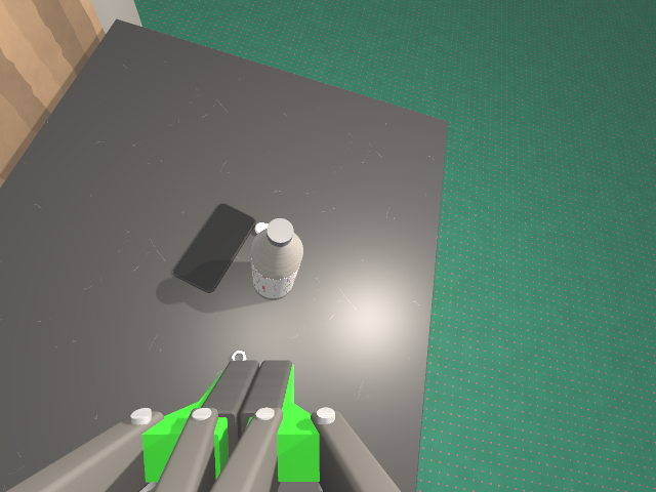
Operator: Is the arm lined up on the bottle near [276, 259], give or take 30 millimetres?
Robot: no
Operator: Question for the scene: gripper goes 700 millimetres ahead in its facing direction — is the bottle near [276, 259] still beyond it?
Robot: no
